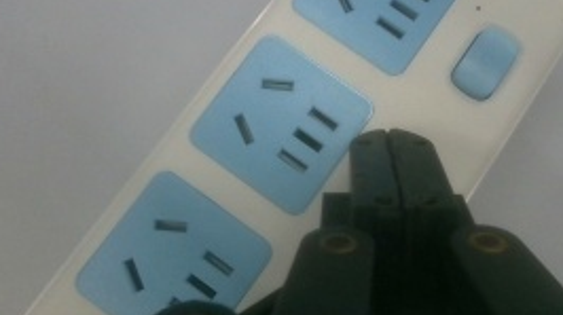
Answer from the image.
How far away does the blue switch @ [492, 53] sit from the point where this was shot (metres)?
0.110
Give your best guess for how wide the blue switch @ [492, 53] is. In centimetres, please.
1.0
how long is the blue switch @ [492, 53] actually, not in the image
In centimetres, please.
1.8
